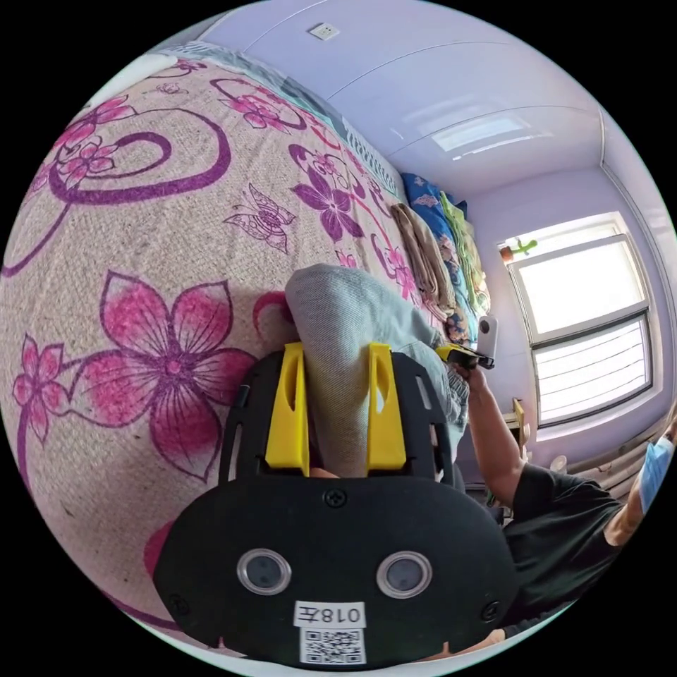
The spot at pixel (400,233) sits seventy-five centimetres from the camera.
The distance from the camera to the spot at pixel (444,218) is one hundred twenty centimetres.
Going straight from the spot at pixel (210,371) to the spot at pixel (444,218) covers one hundred sixty-nine centimetres.
Of the pair the spot at pixel (240,199) and the spot at pixel (461,227), the one farther out is the spot at pixel (461,227).
Measured point to point, the spot at pixel (240,199) and the spot at pixel (461,227) are one hundred seventy-nine centimetres apart.
From the look of it, the spot at pixel (210,371) is fifteen centimetres from the camera.
